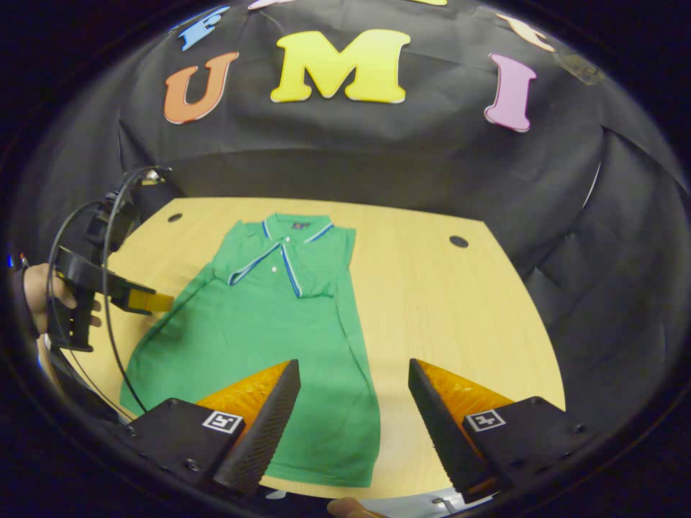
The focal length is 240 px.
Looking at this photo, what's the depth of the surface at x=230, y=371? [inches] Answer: Roughly 9.9 inches from the viewpoint.
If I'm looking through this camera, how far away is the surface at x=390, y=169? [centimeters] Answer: Maybe 57.9 centimeters.
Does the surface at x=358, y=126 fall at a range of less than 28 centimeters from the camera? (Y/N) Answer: N.
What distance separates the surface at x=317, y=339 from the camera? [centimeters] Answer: Looks like 31.3 centimeters.
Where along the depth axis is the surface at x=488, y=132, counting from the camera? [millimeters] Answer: Approximately 436 millimeters.
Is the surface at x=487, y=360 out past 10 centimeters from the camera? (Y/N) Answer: Y.
